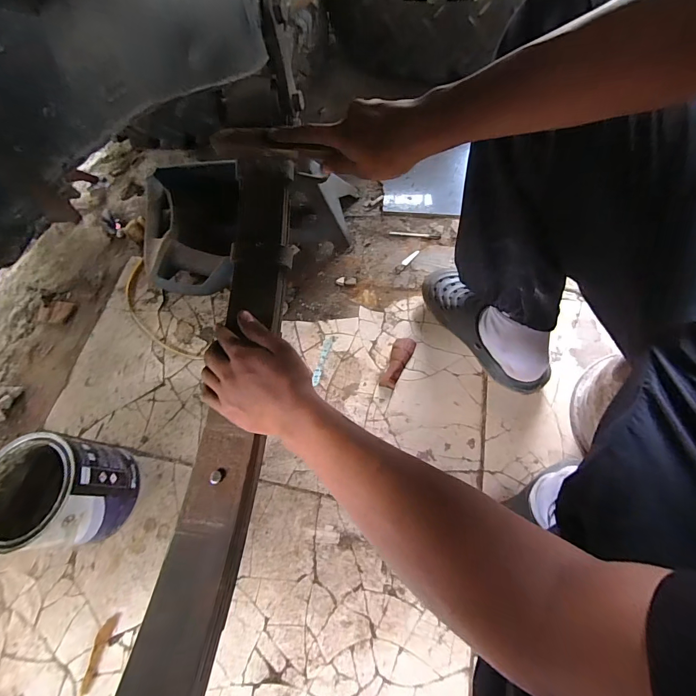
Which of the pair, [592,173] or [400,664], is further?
[400,664]

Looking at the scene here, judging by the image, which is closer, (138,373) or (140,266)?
(138,373)

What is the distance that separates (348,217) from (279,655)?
77.4 centimetres

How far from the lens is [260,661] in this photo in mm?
528

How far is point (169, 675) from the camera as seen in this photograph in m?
0.32

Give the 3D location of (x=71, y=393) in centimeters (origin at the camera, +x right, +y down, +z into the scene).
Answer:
(-52.5, 8.3, 71.3)

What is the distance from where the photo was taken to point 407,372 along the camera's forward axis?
2.183 ft

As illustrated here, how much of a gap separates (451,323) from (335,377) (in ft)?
0.74

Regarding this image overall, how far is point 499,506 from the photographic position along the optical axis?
0.26 meters

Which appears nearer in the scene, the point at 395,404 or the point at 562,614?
the point at 562,614

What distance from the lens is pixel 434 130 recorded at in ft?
1.11

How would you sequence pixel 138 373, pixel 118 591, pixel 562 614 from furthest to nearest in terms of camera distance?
pixel 138 373 > pixel 118 591 > pixel 562 614

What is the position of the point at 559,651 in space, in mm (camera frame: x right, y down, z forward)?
(95, 136, 181)

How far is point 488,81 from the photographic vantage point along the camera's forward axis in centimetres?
30.7

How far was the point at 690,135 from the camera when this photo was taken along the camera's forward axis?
0.36 meters

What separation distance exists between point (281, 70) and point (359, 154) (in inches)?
6.05

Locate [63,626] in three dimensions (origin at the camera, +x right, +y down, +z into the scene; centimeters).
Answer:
(-40.6, 39.2, 56.3)

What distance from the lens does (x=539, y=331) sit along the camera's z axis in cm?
52.1

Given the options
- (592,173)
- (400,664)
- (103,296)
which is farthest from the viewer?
(103,296)

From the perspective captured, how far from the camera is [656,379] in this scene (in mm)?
346

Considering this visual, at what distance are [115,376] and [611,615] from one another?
0.79 meters

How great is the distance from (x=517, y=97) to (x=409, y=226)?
0.49 meters

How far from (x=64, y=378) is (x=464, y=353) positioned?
757 millimetres
